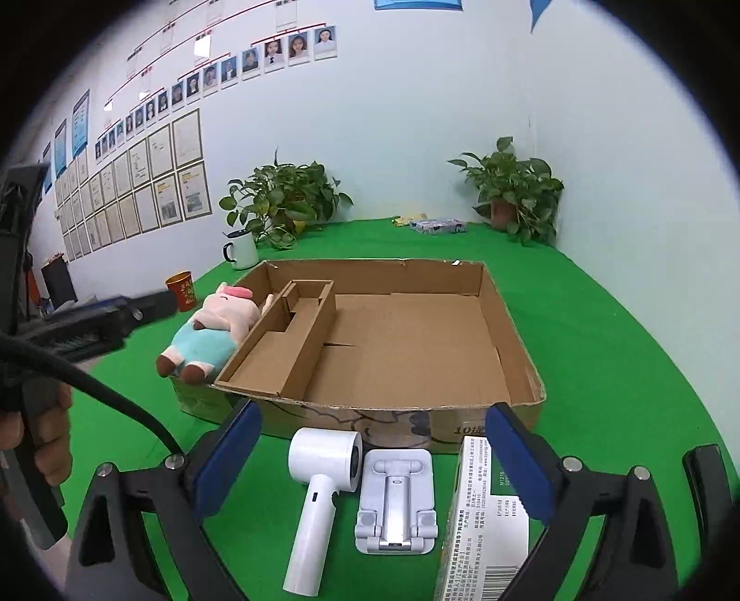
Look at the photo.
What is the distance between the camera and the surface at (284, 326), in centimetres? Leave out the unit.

43.5

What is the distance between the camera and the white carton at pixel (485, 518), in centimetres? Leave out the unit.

16.2

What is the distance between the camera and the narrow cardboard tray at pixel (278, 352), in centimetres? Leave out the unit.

33.6

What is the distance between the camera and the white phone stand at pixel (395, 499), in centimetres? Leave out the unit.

19.9

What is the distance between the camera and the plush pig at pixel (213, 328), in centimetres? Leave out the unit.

31.3

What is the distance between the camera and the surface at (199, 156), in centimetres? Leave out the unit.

114.7

